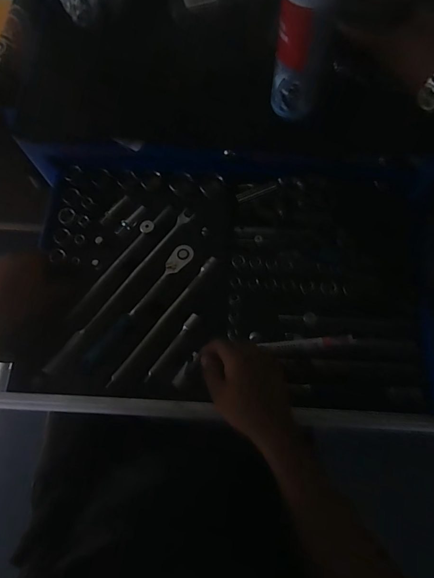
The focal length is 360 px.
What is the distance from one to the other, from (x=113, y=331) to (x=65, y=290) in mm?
98

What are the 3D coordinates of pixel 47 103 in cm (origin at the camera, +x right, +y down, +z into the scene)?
(-26.3, -28.7, 56.6)

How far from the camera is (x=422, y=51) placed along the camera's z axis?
0.48 m

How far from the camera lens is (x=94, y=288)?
1.817ft

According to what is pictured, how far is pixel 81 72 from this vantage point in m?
0.58

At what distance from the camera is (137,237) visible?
58.3cm

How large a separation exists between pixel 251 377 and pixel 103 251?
0.996 ft

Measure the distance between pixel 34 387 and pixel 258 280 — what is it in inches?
14.03

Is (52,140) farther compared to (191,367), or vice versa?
(52,140)

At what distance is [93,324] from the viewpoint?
1.766 feet

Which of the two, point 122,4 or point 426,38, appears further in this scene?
point 122,4

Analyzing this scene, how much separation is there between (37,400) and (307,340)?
383 millimetres

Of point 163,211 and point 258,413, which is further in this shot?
point 163,211

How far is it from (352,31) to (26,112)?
49.1 centimetres

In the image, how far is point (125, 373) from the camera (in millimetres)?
514

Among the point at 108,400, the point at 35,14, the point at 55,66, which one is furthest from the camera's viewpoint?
the point at 35,14

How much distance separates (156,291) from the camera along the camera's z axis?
0.56m

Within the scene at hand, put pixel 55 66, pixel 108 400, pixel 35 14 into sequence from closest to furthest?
pixel 108 400 → pixel 55 66 → pixel 35 14

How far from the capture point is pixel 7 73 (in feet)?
2.05

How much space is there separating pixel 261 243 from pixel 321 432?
0.952 feet

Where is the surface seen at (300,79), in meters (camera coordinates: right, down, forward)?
(0.115, -0.287, 0.498)

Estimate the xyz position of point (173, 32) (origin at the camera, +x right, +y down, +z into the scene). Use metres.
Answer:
(-0.070, -0.415, 0.590)

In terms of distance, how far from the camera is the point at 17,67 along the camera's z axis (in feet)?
2.04
